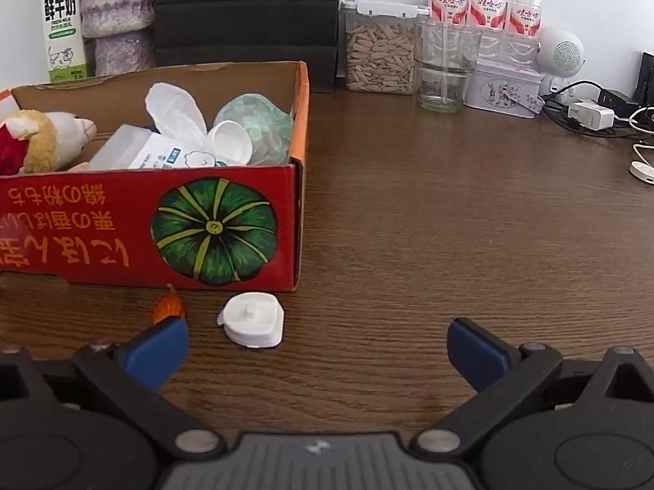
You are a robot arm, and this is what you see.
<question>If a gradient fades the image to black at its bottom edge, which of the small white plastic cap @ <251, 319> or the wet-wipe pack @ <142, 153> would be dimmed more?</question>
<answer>the small white plastic cap</answer>
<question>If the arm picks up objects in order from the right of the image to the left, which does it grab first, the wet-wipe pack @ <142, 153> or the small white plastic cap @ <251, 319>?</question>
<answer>the small white plastic cap</answer>
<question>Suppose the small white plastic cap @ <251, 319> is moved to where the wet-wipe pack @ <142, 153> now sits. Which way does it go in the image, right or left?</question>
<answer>left</answer>
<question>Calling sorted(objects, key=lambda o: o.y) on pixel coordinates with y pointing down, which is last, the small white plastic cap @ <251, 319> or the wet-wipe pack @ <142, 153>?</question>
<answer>the small white plastic cap</answer>
